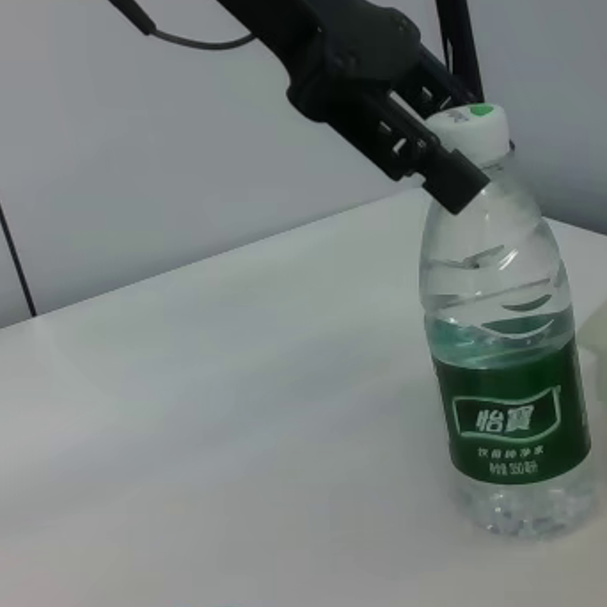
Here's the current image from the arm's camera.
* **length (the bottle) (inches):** 7.1
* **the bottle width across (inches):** 2.3
